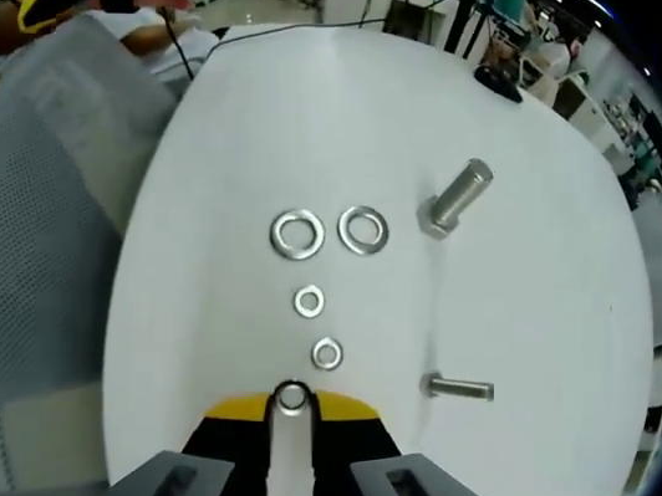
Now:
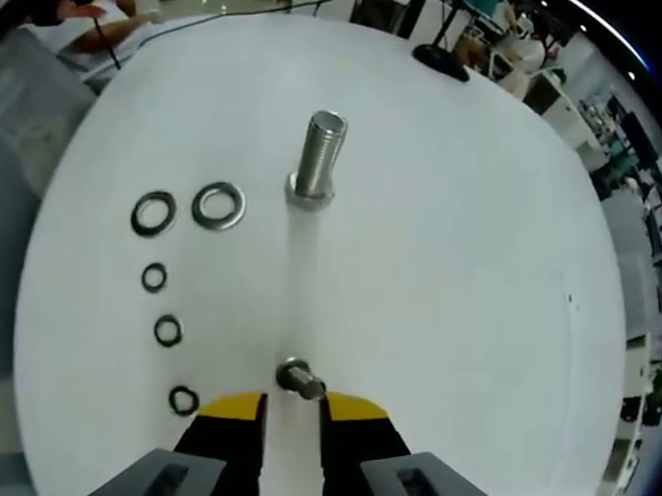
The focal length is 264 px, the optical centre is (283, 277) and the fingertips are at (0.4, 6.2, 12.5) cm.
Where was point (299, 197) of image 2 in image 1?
[433, 226]
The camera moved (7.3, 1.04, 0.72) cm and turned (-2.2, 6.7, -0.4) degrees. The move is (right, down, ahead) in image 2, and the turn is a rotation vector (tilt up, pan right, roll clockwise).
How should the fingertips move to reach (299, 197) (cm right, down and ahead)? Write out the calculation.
Same point in image 1: (433, 226)
Lens distortion: too large to triangulate
Estimated depth ~ 16.4 cm
Right of the camera ~ 1.0 cm
Down from the camera ~ -5.2 cm
Offset = (right, down, depth) - fingertips = (1.0, -5.2, 16.4) - (0.4, 6.2, 12.5) = (0.6, -11.4, 3.9) cm
Between the fingers? no
